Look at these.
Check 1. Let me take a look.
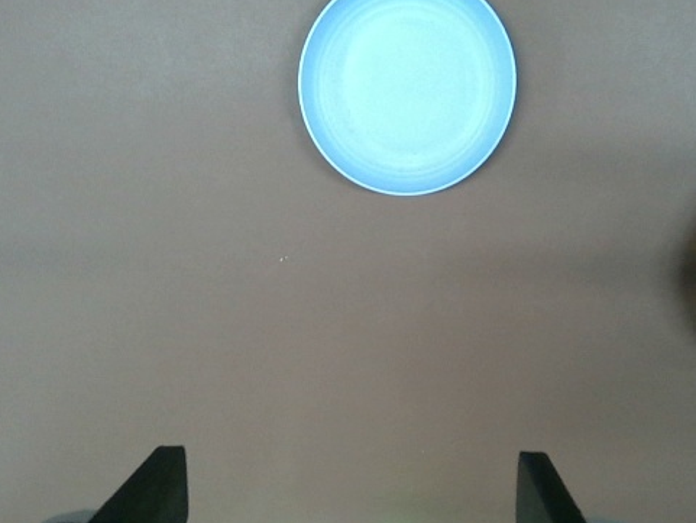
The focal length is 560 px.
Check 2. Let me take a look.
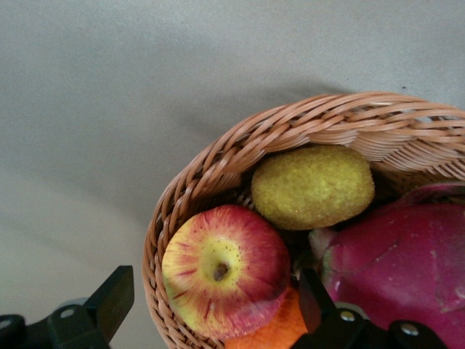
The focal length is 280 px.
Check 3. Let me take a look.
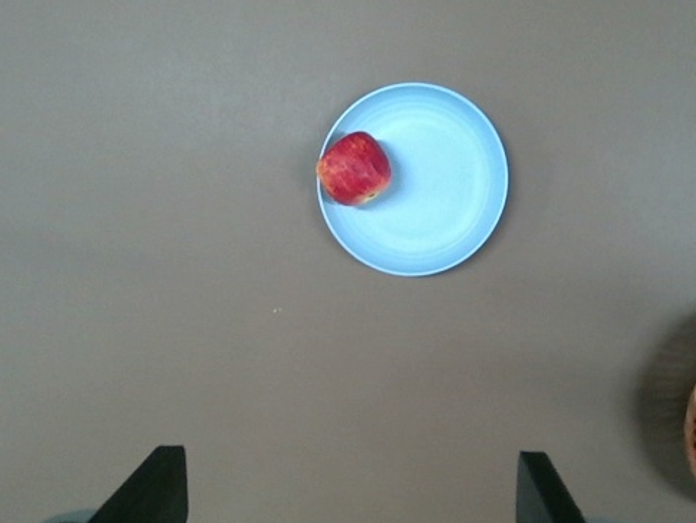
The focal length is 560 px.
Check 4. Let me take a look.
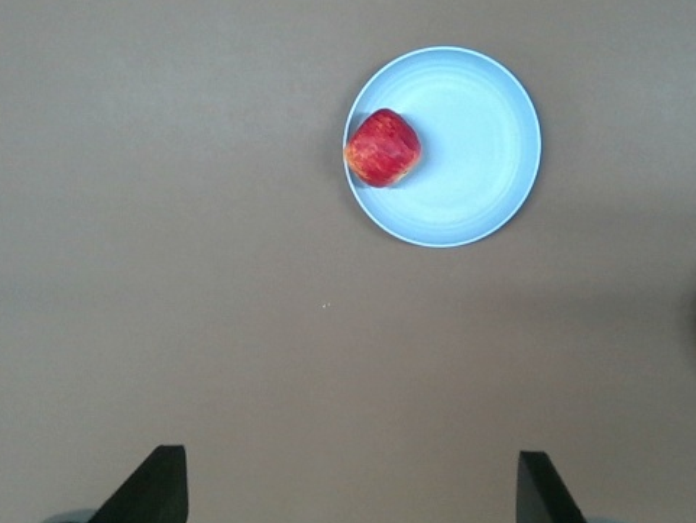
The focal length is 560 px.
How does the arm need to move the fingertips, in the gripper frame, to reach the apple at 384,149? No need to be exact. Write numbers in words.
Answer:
Zero inches right, six inches up, fifteen inches forward.
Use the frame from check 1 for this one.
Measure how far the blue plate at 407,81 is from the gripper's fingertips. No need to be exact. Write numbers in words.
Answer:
Seventeen inches.
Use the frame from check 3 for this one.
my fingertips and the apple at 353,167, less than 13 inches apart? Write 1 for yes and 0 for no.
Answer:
0
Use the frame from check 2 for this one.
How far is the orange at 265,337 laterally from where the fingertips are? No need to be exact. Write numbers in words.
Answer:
One inch right.
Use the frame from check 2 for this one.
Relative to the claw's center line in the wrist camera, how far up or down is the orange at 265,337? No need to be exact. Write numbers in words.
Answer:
One inch down.
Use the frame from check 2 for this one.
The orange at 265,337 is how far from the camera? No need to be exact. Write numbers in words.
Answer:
Six inches.
